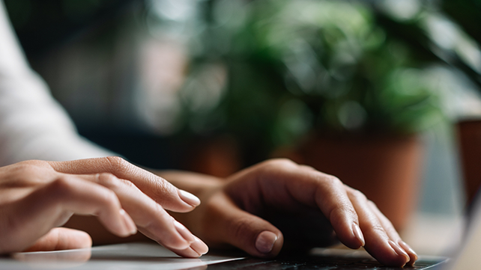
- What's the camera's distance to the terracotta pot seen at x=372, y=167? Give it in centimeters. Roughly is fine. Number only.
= 83
